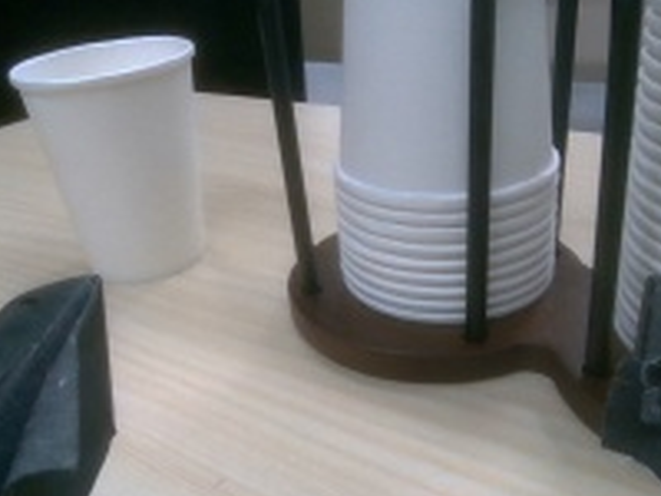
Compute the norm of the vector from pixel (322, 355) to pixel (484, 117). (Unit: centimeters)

Around 9.9cm, point to point.

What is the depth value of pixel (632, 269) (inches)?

Roughly 8.1in from the viewpoint.

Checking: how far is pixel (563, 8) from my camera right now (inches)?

Roughly 9.3in from the viewpoint.

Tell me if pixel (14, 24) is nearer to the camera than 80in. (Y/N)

Y

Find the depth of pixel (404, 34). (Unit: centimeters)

I'd say 20.5cm.

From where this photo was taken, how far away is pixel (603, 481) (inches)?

About 7.3in.

